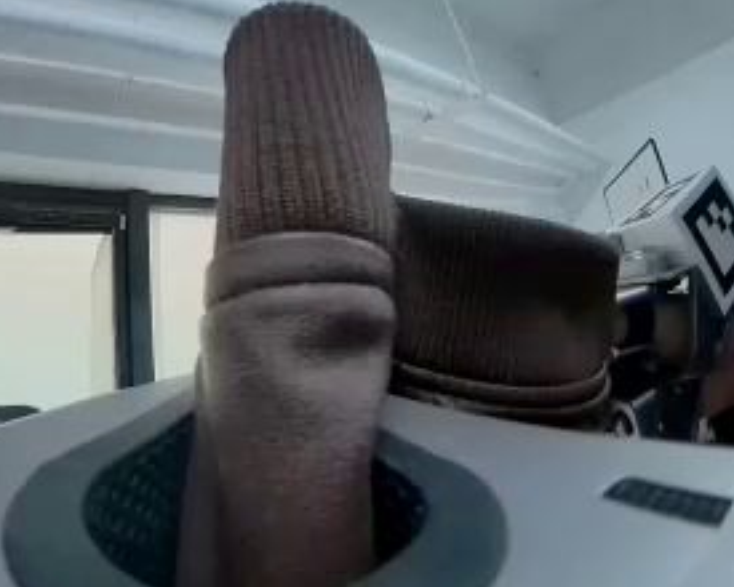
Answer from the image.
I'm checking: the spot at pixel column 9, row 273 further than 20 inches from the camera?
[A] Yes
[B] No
A
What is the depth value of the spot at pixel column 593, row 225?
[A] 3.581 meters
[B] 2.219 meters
A
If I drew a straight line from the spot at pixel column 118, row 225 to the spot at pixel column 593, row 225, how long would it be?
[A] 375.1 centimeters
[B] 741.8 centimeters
A
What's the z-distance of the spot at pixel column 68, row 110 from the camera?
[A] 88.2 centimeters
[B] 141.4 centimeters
A
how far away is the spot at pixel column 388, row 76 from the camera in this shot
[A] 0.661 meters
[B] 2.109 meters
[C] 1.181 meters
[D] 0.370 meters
C
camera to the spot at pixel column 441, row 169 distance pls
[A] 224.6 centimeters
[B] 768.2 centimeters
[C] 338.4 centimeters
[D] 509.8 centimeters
A
